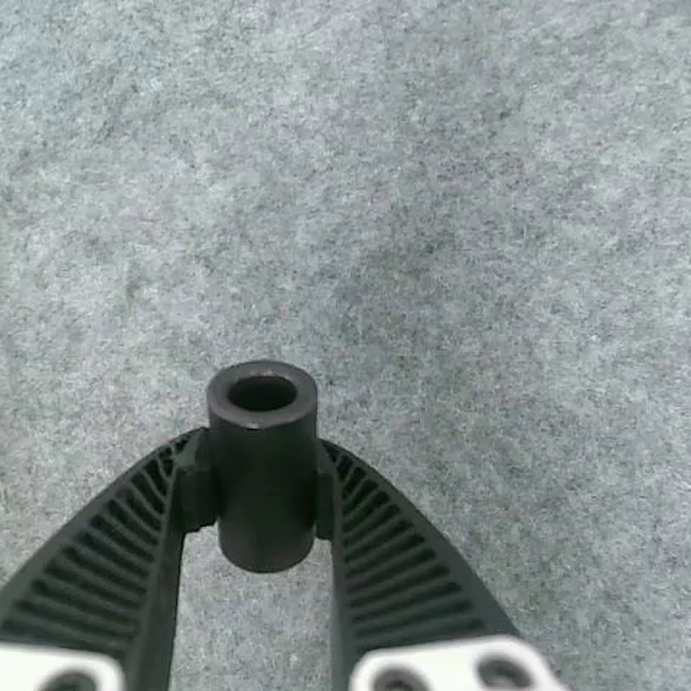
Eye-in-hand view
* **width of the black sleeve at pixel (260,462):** 26 millimetres.
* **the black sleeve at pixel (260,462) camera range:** 115 millimetres.
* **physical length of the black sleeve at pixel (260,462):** 41 millimetres.
